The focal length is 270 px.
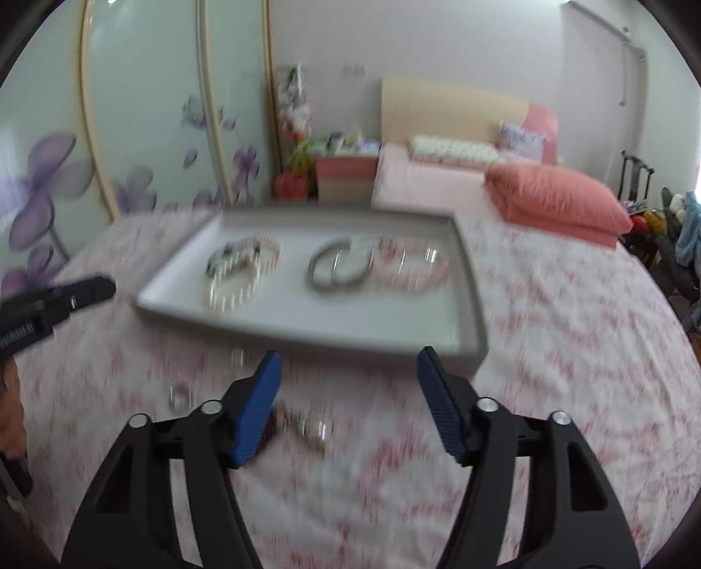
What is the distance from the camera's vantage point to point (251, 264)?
28.4cm

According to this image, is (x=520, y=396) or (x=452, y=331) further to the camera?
(x=452, y=331)

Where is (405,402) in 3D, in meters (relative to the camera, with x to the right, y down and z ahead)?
(0.038, 0.081, 0.170)

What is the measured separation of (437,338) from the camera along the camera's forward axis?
0.21 meters

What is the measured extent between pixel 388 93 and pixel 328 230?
1884 mm

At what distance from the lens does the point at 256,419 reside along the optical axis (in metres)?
0.08

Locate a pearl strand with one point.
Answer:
(232,289)

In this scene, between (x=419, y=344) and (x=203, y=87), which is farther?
(x=203, y=87)

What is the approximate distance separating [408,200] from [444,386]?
1151 millimetres

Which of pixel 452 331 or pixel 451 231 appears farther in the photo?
pixel 451 231

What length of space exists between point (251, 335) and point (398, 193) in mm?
1159

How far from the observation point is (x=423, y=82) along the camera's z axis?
1523 mm

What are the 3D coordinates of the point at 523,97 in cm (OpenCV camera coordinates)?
(138.1, -148.6, 142.5)

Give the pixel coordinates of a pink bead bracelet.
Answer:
(421, 263)

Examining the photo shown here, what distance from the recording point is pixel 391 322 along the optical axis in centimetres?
22.6

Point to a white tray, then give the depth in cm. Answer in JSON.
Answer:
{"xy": [465, 302], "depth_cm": 22.9}

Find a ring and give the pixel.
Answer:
(180, 396)

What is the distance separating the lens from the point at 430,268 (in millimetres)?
274

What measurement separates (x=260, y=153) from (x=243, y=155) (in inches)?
10.08

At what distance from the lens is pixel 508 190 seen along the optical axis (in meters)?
0.98

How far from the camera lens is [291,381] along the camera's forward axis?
185 millimetres
